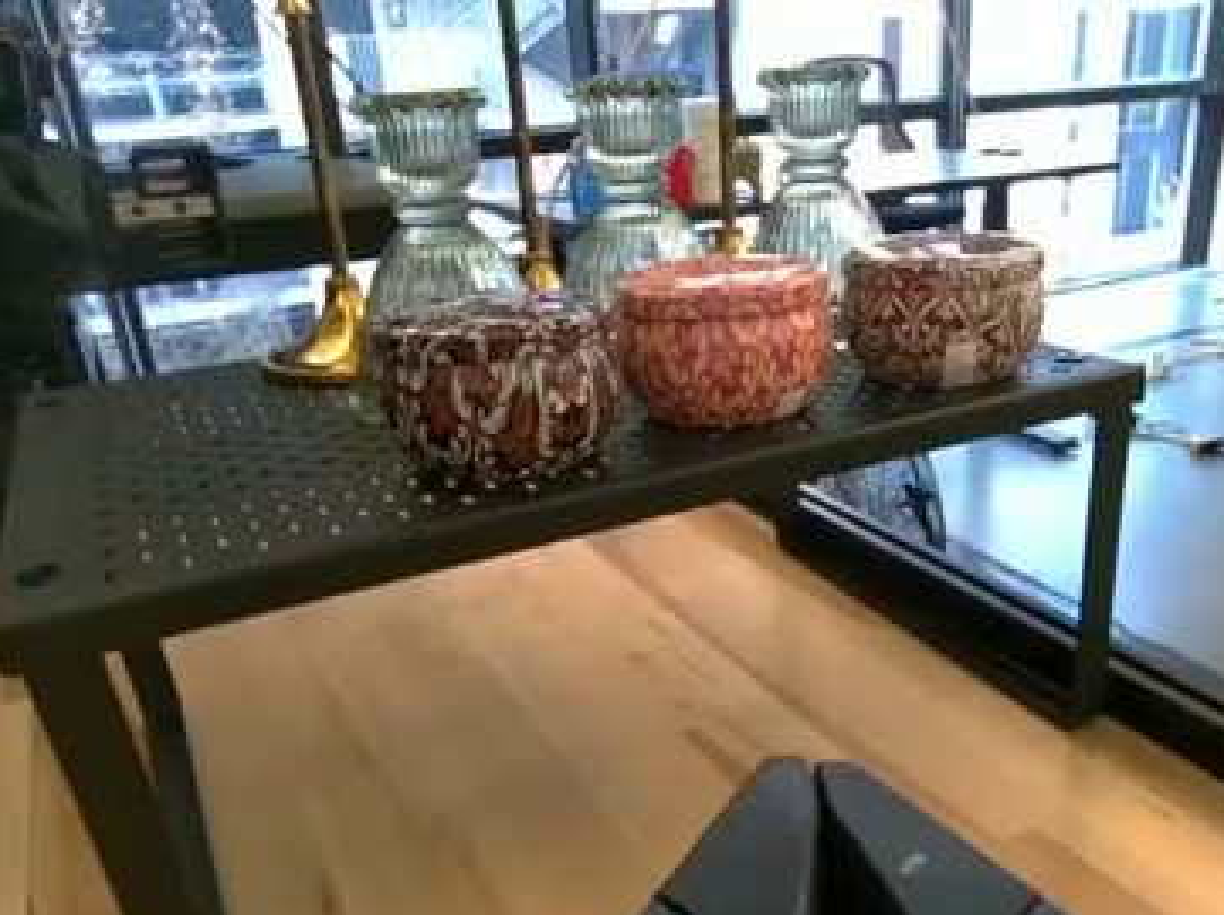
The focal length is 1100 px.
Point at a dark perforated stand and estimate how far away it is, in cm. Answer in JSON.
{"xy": [215, 506], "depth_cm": 27.6}
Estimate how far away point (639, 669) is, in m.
0.47
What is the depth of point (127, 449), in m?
0.33
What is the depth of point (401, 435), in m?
0.28
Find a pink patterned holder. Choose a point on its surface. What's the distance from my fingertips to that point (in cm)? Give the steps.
Where the fingertips would meet: pixel (827, 800), depth ≈ 10.9 cm
Pink patterned holder: pixel (493, 360), depth ≈ 26.2 cm
Forward = object depth − fingertip depth = 26.2 − 10.9 = 15.3 cm
Right of the fingertips ≈ -6.5 cm
Down from the fingertips ≈ -7.9 cm
Total distance = √(forward² + right² + down²) = √(15.3² + (-6.5)² + (-7.9)²) = 18.4 cm
